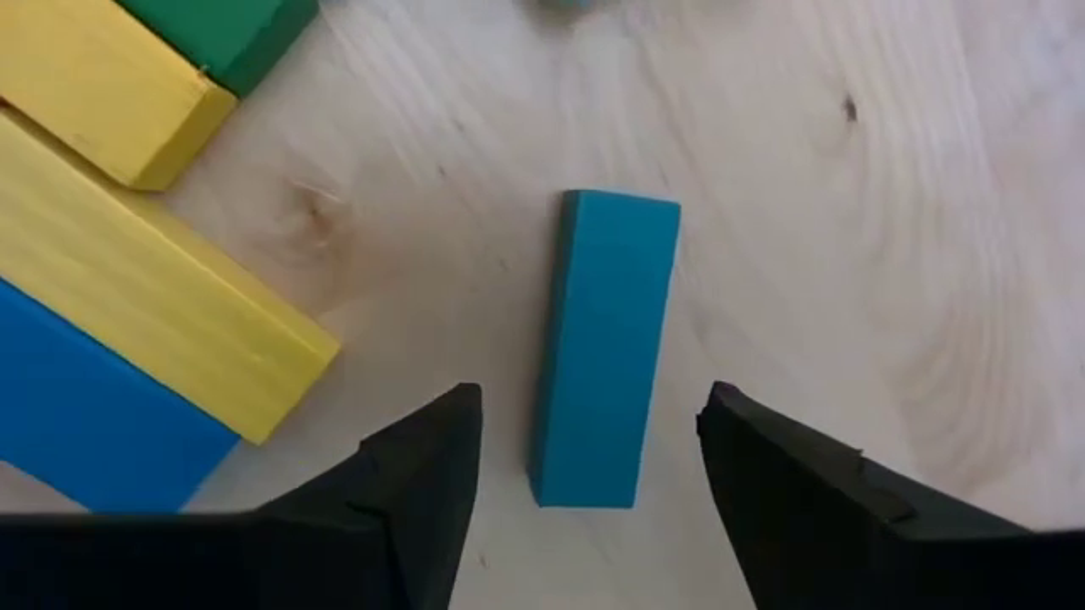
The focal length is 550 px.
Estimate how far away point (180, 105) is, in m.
0.10
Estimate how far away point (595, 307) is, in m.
0.12
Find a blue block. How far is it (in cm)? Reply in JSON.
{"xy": [619, 227], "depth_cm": 11.7}
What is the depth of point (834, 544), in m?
0.07
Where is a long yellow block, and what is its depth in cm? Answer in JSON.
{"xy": [104, 256], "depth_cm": 10.1}
